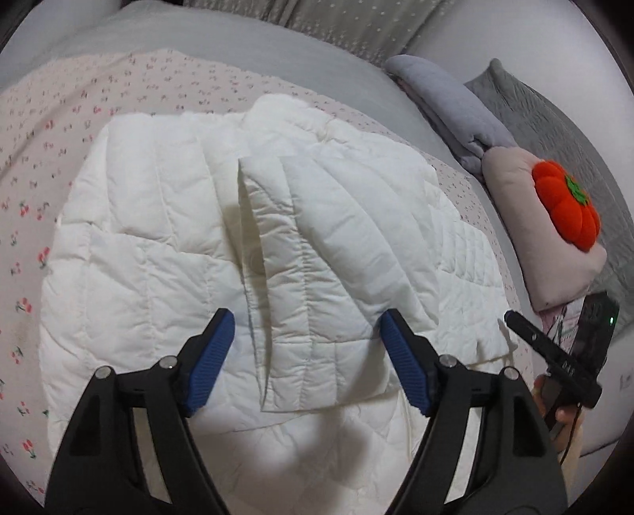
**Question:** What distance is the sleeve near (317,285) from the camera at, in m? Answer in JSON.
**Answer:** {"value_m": 0.121}

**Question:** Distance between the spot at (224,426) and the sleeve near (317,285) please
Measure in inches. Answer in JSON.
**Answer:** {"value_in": 3.9}

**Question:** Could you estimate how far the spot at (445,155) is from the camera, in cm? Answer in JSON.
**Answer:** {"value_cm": 62.8}

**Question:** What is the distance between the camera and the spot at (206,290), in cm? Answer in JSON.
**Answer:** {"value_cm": 13.6}

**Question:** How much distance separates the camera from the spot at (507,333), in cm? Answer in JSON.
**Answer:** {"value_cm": 23.7}

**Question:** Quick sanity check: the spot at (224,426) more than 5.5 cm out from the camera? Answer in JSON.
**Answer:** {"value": true}

